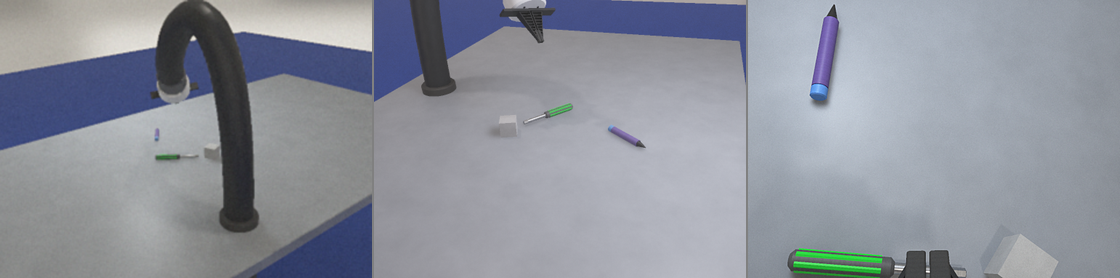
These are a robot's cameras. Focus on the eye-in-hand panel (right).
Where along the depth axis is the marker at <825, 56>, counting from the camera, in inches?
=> The marker at <825, 56> appears at a camera distance of 12.0 inches.
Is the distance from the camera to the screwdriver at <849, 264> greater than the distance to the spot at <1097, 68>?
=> no
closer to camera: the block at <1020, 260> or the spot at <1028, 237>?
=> Between the block at <1020, 260> and the spot at <1028, 237>, the one closer to the camera is the block at <1020, 260>.
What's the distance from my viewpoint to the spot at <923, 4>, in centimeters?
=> Relative to the camera, the spot at <923, 4> sits at a depth of 36.1 centimeters.
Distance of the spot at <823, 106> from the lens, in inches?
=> The depth of the spot at <823, 106> is 12.0 inches.
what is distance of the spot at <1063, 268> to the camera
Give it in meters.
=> The distance from the camera to the spot at <1063, 268> is 0.291 meters.
